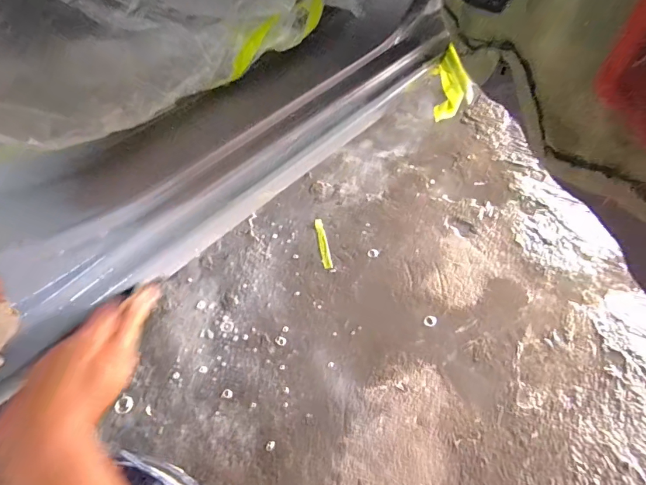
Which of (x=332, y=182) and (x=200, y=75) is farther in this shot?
(x=332, y=182)

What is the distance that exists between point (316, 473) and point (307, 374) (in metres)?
0.141

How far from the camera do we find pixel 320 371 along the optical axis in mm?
646

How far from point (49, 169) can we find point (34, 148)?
0.078 feet

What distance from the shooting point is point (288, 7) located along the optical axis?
1.452 feet

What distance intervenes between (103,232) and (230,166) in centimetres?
14.0

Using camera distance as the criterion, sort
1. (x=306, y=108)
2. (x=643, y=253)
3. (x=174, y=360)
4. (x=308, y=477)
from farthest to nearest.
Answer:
(x=174, y=360) > (x=308, y=477) > (x=306, y=108) > (x=643, y=253)

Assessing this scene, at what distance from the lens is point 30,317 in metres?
0.312

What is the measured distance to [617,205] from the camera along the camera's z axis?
11.11 inches

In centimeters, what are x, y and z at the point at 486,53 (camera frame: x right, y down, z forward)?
(17.0, -19.6, 40.6)

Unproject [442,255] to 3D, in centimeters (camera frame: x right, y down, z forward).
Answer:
(23.7, 2.6, 77.8)

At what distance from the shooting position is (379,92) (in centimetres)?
54.0

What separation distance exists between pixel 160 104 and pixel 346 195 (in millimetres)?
524

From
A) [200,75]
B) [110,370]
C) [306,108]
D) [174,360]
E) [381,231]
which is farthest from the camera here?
[381,231]

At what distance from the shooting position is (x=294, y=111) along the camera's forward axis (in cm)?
46.6

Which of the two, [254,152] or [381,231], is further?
[381,231]

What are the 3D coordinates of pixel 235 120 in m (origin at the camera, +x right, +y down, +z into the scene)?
(-0.107, -0.149, 0.479)

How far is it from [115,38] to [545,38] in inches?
15.32

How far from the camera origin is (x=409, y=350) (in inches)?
26.40

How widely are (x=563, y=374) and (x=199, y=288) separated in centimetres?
64.9

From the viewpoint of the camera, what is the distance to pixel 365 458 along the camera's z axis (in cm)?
57.5

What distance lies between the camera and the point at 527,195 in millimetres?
881

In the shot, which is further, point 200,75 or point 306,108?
point 306,108
